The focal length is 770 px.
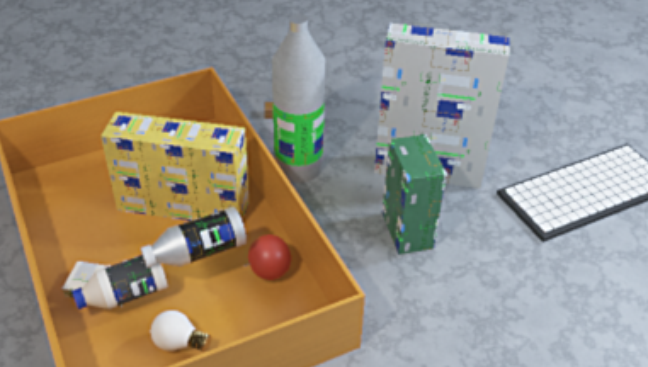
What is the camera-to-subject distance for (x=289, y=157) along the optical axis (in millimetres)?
1351

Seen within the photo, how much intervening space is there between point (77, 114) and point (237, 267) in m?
0.417

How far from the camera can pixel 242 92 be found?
1.586m

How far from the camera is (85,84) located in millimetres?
1597

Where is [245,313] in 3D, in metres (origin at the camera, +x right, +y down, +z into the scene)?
(-0.118, 0.196, 1.170)

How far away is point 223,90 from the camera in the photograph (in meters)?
1.396

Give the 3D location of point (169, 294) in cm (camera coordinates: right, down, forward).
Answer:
(-23.9, 17.2, 119.3)

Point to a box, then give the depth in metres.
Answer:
[176,167], 1.229 metres

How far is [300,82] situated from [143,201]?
0.332 metres

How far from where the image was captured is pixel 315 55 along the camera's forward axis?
4.059 feet

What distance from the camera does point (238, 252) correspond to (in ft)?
4.135

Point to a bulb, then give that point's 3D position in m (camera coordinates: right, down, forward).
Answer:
[177,333], at (-0.205, 0.211, 1.085)

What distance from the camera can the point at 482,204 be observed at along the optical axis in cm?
135.8

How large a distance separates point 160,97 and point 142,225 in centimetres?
26.2

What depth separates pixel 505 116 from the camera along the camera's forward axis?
1.546 metres
